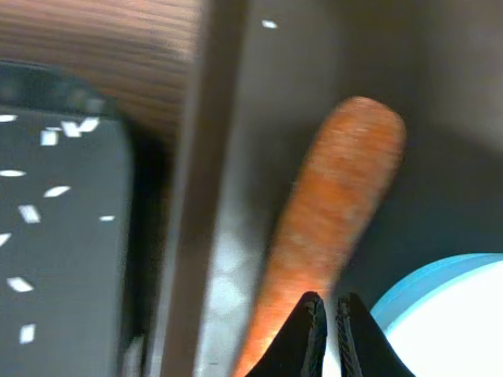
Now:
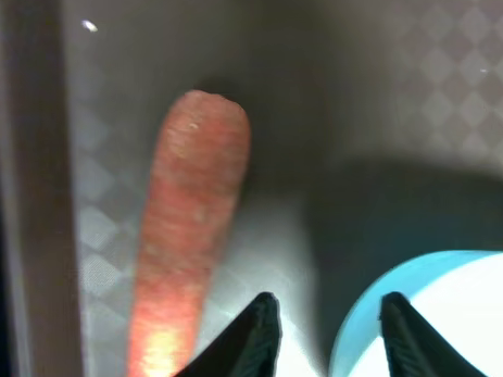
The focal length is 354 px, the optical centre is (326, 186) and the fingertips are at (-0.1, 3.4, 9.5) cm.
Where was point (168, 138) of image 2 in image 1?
[335, 138]
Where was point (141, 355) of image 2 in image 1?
[265, 336]
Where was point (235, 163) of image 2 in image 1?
[388, 170]
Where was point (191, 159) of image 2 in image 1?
[353, 160]
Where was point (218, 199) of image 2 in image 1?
[367, 202]
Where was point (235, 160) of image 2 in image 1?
[389, 167]
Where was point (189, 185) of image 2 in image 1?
[346, 184]
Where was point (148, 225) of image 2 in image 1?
[300, 216]
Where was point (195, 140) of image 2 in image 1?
[360, 143]
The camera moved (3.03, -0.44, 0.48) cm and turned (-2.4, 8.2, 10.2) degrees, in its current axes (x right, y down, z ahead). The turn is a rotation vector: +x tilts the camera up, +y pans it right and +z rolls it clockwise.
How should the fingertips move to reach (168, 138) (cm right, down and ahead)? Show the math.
Match in image 1: (335, 138)
Lens distortion: small
With the camera's turn undone = (335, 138) rotated by (2.4, -8.2, -10.2) degrees = (274, 126)
Parallax in x = 274 − 168 = 106 px
Pixels from centre = 274 − 326 = -52 px
Depth = (focal length × move right − pixels from centre × move ahead) / parallax = (354 × 3.03 − (-52) × 0.48) / 106 = (1072.62 − (-24.96)) / 106 = 1097.58 / 106 = 10.4 cm
Right of the camera = (x − centre x) × depth / focal length = (168 − 326) × 10.4 / 354 = -4.6 cm
Down from the camera = (y − centre y) × depth / focal length = (138 − 186) × 10.4 / 354 = -1.4 cm
Offset = (right, down, depth) − fingertips = (-4.6, -1.4, 10.4) − (-0.1, 3.4, 9.5) = (-4.5, -4.8, 0.9) cm
Between the fingers? no
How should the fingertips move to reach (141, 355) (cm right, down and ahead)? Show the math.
Match in image 1: (265, 336)
Lens distortion: small
With the camera's turn undone = (265, 336) rotated by (2.4, -8.2, -10.2) degrees = (240, 336)
Parallax in x = 240 − 141 = 99 px
Pixels from centre = 240 − 326 = -86 px
Depth = (focal length × move right − pixels from centre × move ahead) / parallax = (354 × 3.03 − (-86) × 0.48) / 99 = (1072.62 − (-41.28)) / 99 = 1113.9 / 99 = 11.3 cm
Right of the camera = (x − centre x) × depth / focal length = (141 − 326) × 11.3 / 354 = -5.9 cm
Down from the camera = (y − centre y) × depth / focal length = (355 − 186) × 11.3 / 354 = 5.4 cm
Offset = (right, down, depth) − fingertips = (-5.9, 5.4, 11.3) − (-0.1, 3.4, 9.5) = (-5.8, 2.0, 1.8) cm
Between the fingers? no
